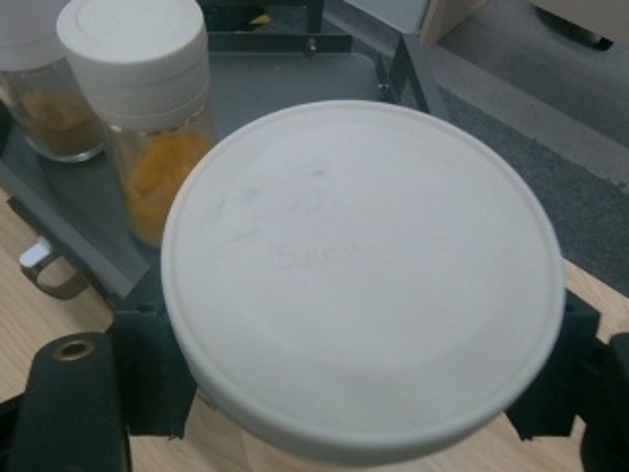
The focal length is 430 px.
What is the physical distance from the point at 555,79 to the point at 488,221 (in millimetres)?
1752

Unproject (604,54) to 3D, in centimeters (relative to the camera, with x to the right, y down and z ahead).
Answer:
(108.9, -68.4, 164.0)

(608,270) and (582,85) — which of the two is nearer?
(608,270)

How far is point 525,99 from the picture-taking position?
145.6cm

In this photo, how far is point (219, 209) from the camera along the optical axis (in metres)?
0.08

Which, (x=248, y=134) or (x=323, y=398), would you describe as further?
(x=248, y=134)

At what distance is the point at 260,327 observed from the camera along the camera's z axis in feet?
0.22

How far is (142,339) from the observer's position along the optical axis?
7.2 centimetres

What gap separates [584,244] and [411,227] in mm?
1299

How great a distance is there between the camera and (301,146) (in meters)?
0.09

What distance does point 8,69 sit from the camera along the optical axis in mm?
208

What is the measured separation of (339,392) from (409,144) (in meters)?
0.05

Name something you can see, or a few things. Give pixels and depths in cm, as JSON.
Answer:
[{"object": "lid", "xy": [362, 282], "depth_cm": 7.2}]

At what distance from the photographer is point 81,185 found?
26.9cm

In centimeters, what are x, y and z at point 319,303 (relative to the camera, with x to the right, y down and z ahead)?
(0.1, 1.1, 7.0)

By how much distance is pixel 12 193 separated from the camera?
0.24m

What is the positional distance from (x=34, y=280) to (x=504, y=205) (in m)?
0.28

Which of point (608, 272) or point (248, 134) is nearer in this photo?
point (248, 134)
